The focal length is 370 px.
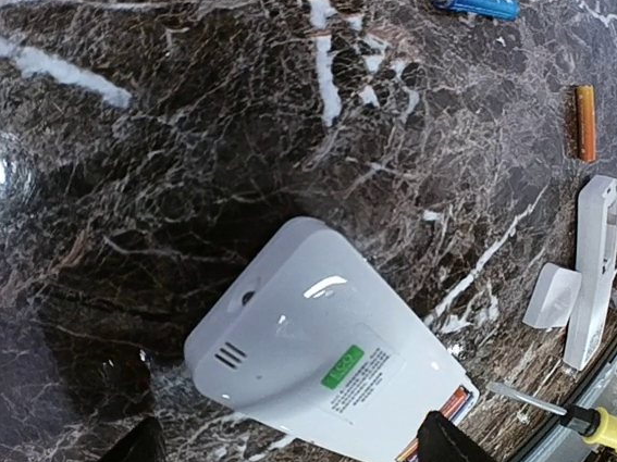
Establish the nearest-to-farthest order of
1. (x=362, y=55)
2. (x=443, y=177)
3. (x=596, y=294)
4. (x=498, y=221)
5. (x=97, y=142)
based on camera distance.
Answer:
(x=97, y=142), (x=362, y=55), (x=443, y=177), (x=498, y=221), (x=596, y=294)

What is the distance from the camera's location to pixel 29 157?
0.226 feet

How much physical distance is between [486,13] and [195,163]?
0.12 m

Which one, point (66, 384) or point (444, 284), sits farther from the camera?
point (444, 284)

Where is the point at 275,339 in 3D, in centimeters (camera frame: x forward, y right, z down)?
(9.0, -0.8, 2.7)

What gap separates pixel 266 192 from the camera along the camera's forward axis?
3.88 inches

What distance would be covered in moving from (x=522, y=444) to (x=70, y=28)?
39.9 centimetres

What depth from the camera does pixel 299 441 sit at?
129 millimetres

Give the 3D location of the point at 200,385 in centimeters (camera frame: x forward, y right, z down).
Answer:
(8.5, -2.6, 3.8)

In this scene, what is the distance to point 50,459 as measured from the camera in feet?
0.28

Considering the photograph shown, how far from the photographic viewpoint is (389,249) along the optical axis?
0.12 meters

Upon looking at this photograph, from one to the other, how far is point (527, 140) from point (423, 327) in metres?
0.10

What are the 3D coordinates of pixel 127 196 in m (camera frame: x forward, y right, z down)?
(0.082, -0.043, -0.009)

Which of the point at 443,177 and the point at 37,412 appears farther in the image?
the point at 443,177

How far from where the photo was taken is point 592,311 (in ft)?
0.65

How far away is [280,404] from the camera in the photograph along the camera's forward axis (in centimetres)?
9.6

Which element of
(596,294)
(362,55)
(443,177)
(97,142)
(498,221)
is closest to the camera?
(97,142)

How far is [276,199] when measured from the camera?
0.10m

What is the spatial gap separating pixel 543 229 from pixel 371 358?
12.9 centimetres

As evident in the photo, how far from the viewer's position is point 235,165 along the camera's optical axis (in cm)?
9.3

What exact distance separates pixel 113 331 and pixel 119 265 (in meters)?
0.02

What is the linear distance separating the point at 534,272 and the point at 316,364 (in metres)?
0.14

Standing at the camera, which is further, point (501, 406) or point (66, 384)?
point (501, 406)
